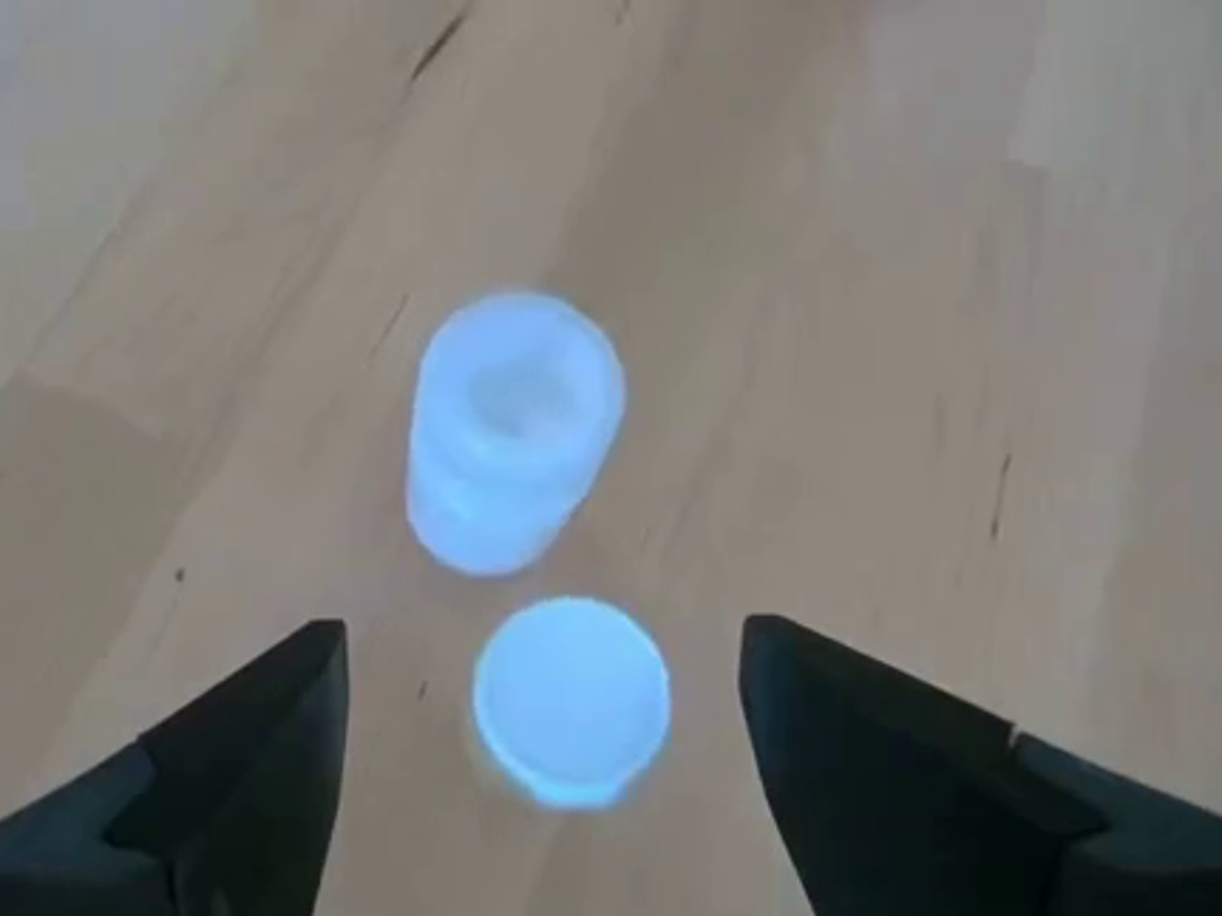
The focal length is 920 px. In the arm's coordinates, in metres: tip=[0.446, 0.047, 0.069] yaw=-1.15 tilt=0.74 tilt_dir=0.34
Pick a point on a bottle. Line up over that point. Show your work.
Bottle: at (571, 699)
Going straight down, the gripper lands at: (550, 675)
Gap right in the picture: about 0.002 m
Gap up in the picture: about -0.003 m
Picture right, in the arm's axes = (cos(yaw), sin(yaw)) = (cos(-1.15), sin(-1.15)) = (0.408, -0.913)
Picture up, in the arm's axes = (-sin(yaw), cos(yaw)) = (0.913, 0.408)
Move = gap right * picture right + gap up * picture up = 0.002 * (0.408, -0.913) + (-0.003) * (0.913, 0.408) = (-0.002, -0.003) m
Goal = tip + move = (0.446, 0.047) + (-0.002, -0.003) = (0.444, 0.044) m
Length of the move = sqrt((-0.002)^2 + (-0.003)^2) = 0.004 m
Already lined up (within 0.02 m)? 0.004 < 0.02, so yes
